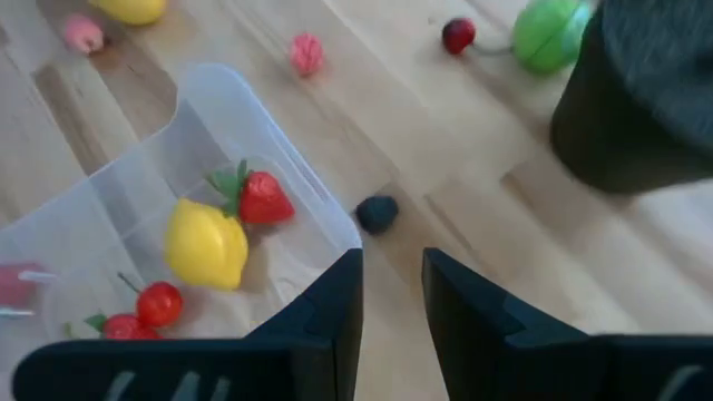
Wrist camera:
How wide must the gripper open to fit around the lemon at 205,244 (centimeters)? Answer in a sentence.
Edge to edge, the lemon at 205,244 spans 4.6 cm.
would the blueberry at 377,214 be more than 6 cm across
No.
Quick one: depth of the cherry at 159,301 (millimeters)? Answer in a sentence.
The estimated depth of the cherry at 159,301 from the camera is 211 mm.
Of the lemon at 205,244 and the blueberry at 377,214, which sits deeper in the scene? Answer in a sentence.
Of the lemon at 205,244 and the blueberry at 377,214, the one sitting further away is the blueberry.
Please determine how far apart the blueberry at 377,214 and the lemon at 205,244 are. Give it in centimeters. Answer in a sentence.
The blueberry at 377,214 and the lemon at 205,244 are 10.0 cm apart.
